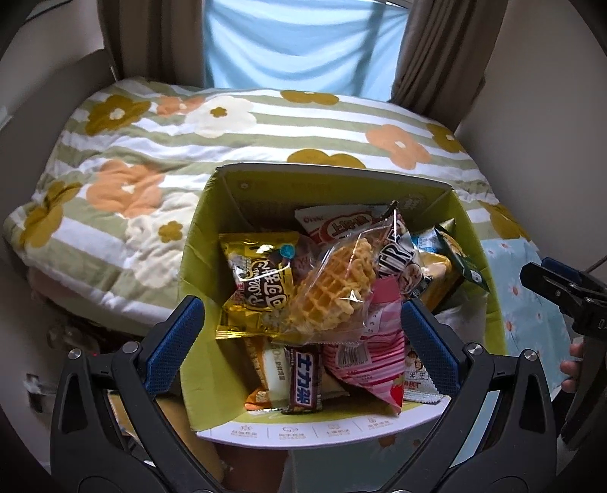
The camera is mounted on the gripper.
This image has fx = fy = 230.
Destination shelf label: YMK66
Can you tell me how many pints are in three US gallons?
There are 24 US pints in three US gallons.
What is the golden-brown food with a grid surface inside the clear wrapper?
A waffle
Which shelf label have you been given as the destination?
The destination shelf label is YMK66.
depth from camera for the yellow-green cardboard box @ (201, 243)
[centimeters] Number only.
22.0
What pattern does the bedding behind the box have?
Stripes with large flowers
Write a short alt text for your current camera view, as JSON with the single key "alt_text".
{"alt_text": "A robot gripper above an open box of packaged snacks beside a bed"}
